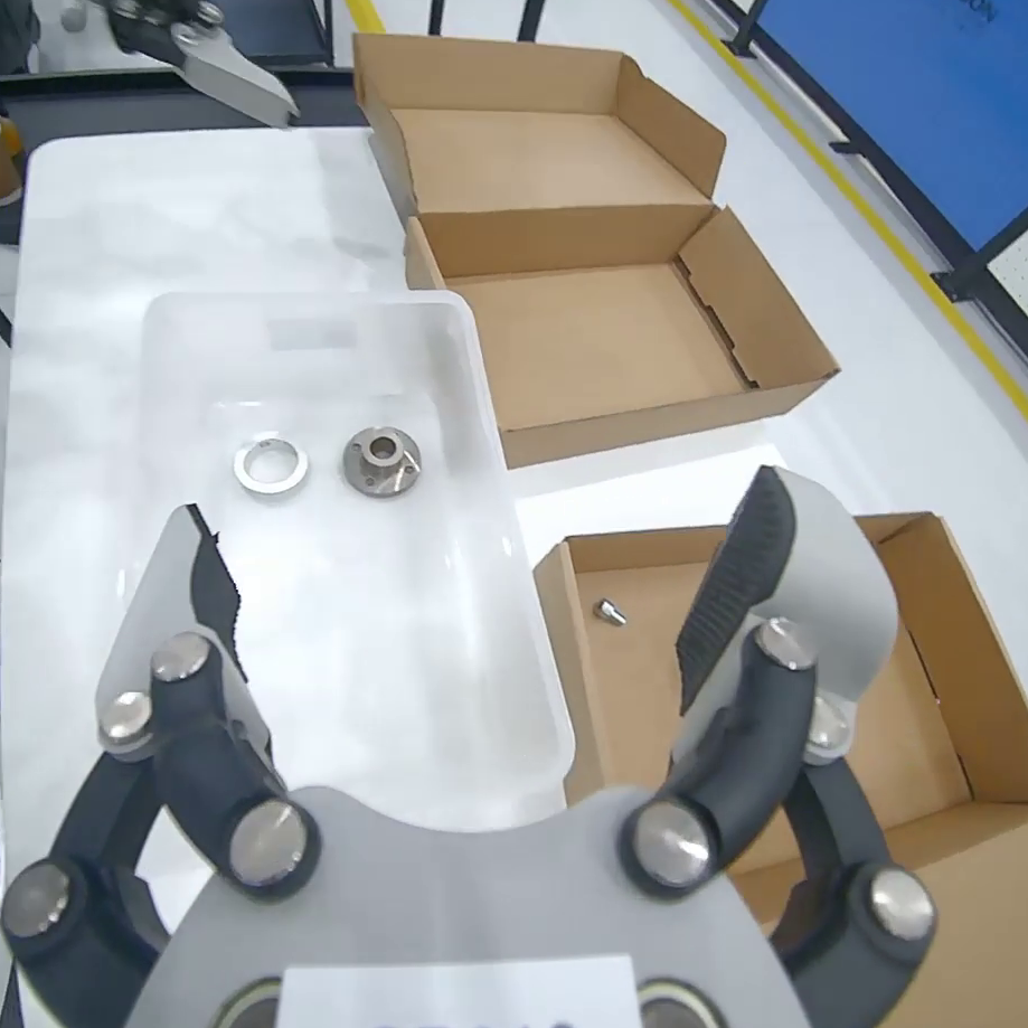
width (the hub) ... 5 cm
